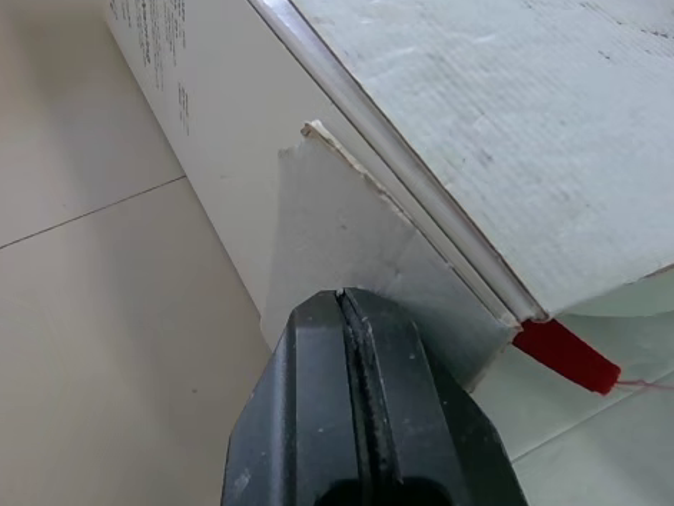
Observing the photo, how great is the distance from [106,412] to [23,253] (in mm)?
59

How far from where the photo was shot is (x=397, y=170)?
0.279 feet

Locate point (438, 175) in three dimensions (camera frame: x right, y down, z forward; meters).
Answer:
(0.014, -0.011, 0.082)

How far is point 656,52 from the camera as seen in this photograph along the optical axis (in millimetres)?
127

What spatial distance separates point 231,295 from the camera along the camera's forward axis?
0.161 meters

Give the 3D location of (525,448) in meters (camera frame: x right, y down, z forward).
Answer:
(0.049, 0.050, 0.145)

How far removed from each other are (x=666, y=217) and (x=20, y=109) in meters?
0.209

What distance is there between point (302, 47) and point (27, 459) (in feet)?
0.346

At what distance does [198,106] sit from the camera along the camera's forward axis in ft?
0.505

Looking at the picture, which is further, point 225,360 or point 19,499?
point 225,360

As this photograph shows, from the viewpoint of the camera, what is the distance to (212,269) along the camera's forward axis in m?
0.167

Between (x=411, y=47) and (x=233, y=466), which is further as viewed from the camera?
(x=411, y=47)

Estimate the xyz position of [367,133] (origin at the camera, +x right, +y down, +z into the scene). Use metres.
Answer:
(0.005, -0.019, 0.090)

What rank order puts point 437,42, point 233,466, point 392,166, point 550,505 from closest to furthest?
point 233,466
point 392,166
point 437,42
point 550,505

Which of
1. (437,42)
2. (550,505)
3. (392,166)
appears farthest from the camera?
(550,505)

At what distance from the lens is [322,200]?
104 millimetres

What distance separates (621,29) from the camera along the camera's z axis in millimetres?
130

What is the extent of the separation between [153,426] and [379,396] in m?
0.081

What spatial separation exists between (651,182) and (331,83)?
0.182 ft

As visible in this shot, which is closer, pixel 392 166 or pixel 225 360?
pixel 392 166

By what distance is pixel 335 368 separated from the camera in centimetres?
7.6

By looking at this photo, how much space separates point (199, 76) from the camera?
14.8cm

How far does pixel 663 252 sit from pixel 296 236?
0.064m
